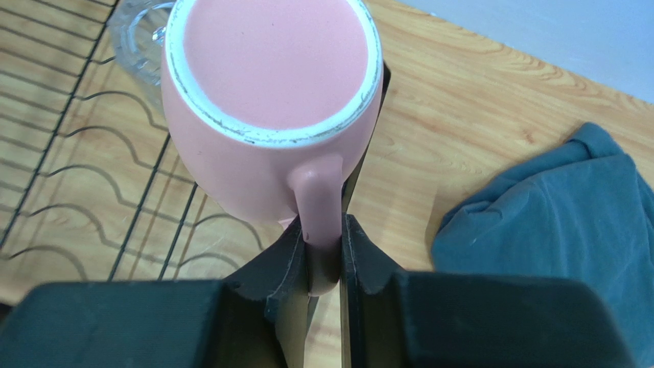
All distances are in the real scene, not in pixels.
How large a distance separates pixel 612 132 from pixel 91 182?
0.529 meters

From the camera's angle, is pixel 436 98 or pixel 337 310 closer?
pixel 337 310

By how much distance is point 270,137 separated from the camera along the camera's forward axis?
0.090 metres

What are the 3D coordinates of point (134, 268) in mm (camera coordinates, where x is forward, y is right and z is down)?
(290, -167, 76)

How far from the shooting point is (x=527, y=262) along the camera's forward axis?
29.2cm

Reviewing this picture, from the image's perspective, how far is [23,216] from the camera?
0.289 meters

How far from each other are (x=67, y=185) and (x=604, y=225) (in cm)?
49.3

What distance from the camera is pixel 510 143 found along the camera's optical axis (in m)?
0.340

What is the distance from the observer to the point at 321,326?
0.987 feet

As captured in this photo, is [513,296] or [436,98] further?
[436,98]

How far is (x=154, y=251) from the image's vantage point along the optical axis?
0.293m

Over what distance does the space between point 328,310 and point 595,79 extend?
37.5 cm

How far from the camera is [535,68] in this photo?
353 millimetres

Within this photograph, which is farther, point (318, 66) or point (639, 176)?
point (639, 176)

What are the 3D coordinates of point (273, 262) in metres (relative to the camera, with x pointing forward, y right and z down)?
(0.089, -0.013, 0.022)

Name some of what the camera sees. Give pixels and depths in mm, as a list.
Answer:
- pink mug [269,115]: 91 mm

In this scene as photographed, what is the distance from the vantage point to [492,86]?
346mm

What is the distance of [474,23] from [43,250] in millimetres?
467
